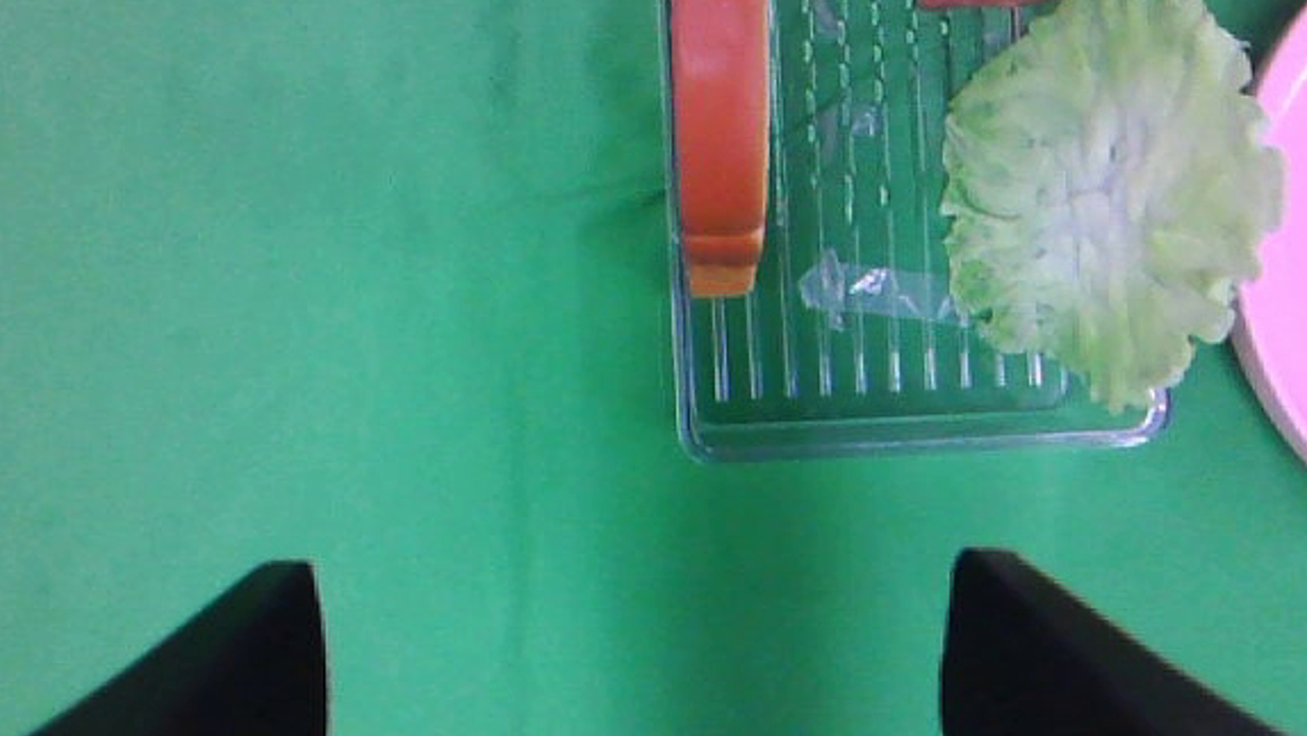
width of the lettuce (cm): 11
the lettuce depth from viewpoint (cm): 32
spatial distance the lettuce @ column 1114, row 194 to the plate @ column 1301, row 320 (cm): 8
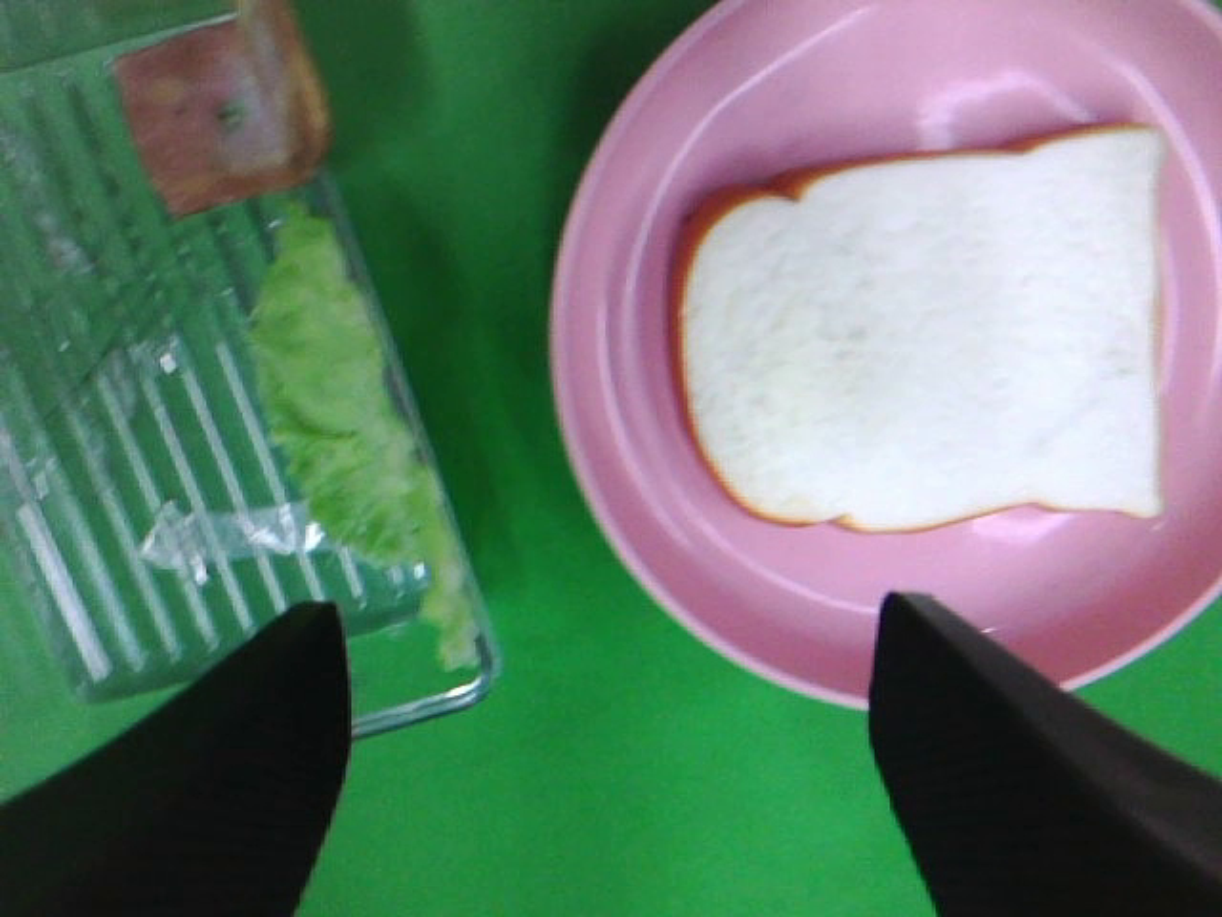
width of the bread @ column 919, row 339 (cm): 13
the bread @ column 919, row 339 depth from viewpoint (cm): 25
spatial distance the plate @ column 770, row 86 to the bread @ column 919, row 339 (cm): 8
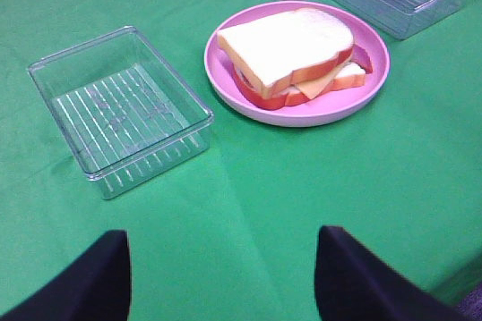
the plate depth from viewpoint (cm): 49
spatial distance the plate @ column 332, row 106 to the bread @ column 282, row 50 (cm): 8
